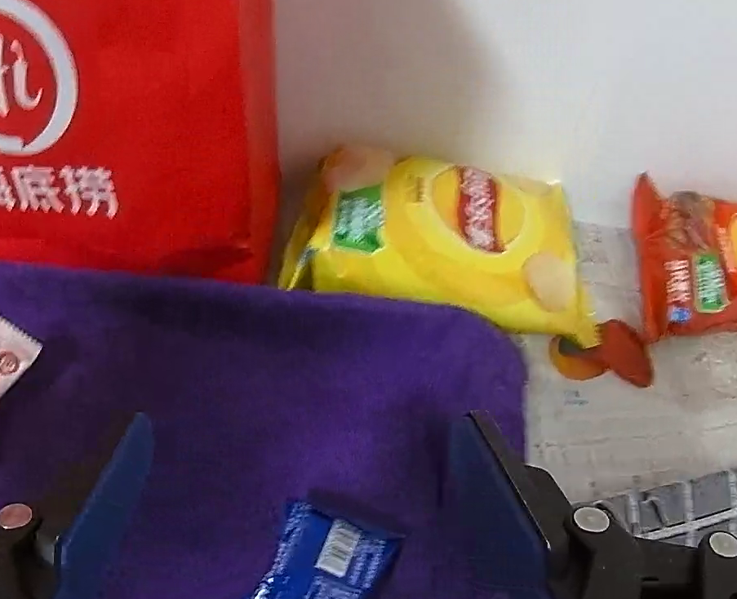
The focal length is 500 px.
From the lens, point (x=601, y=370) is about 28.8 cm away.
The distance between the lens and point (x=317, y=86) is 28.5 cm.
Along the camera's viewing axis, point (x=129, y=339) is 24.7 cm out.
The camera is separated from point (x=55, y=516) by 6.2 cm.
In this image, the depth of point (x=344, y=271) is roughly 26.0 cm.
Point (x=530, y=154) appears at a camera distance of 32.9 cm.
